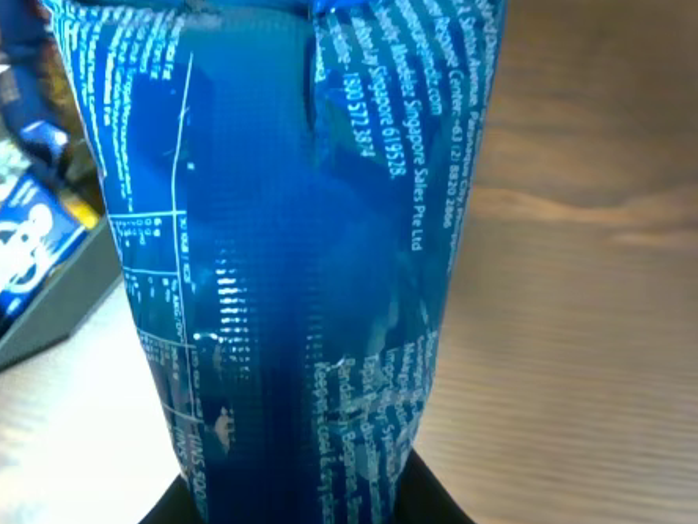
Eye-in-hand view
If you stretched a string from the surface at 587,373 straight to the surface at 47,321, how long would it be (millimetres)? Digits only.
276

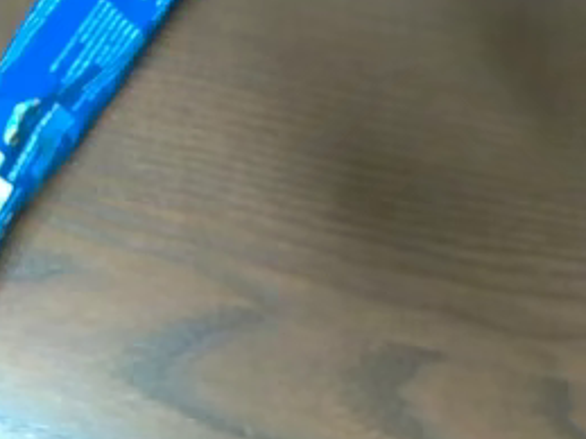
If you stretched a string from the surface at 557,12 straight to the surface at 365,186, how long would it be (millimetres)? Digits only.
130

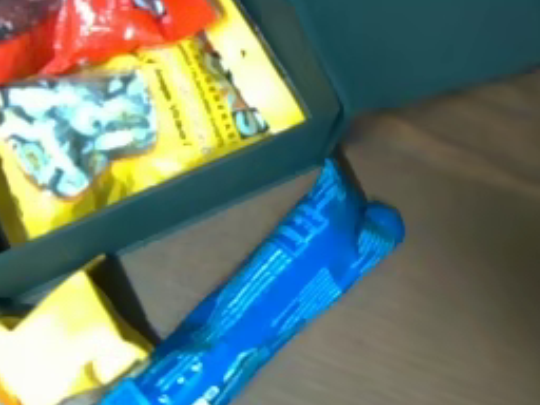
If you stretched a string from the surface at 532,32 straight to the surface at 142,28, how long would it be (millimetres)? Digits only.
223

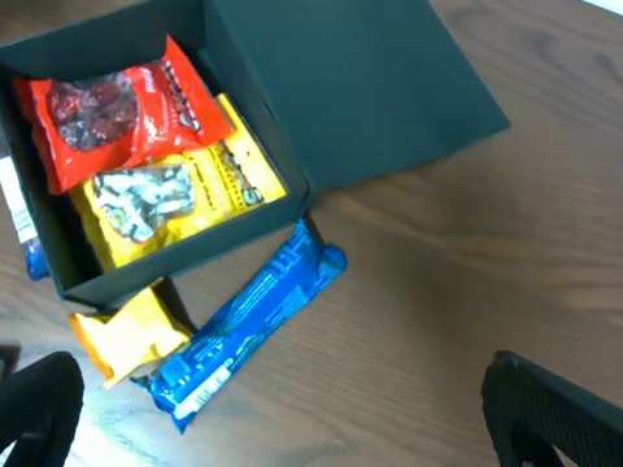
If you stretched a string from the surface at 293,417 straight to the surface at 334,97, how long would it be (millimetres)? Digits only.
285

